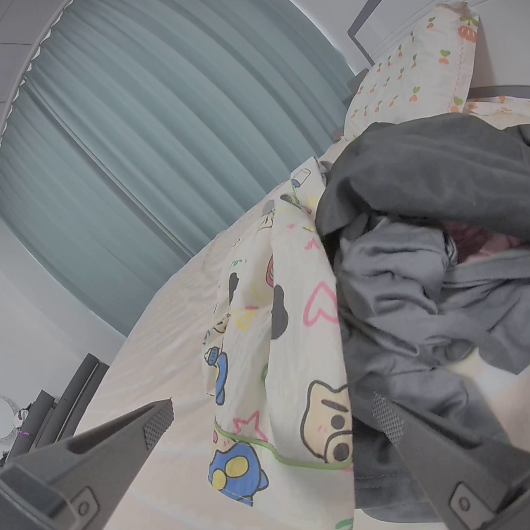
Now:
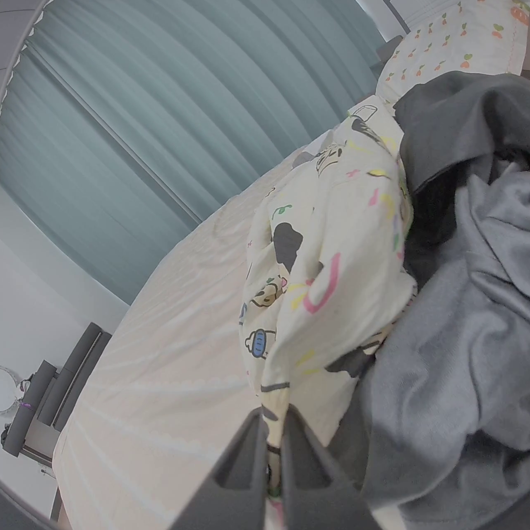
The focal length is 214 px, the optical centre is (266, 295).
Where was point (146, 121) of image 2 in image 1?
[139, 162]
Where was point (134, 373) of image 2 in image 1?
[132, 397]
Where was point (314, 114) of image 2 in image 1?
[293, 151]
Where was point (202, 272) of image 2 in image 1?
[191, 305]
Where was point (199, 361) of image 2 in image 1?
[185, 381]
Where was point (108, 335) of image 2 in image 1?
[105, 366]
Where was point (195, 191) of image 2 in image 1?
[187, 227]
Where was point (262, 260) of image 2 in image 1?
[225, 299]
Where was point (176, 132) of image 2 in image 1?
[167, 172]
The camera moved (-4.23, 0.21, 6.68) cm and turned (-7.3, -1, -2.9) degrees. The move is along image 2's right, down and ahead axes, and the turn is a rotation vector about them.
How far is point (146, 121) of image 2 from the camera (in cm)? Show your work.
Same point in image 1: (139, 162)
Lens distortion: too large to triangulate
Depth ≈ 103.8 cm
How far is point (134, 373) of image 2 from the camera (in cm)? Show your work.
Same point in image 1: (132, 397)
Lens distortion: too large to triangulate
Depth ≈ 41.7 cm
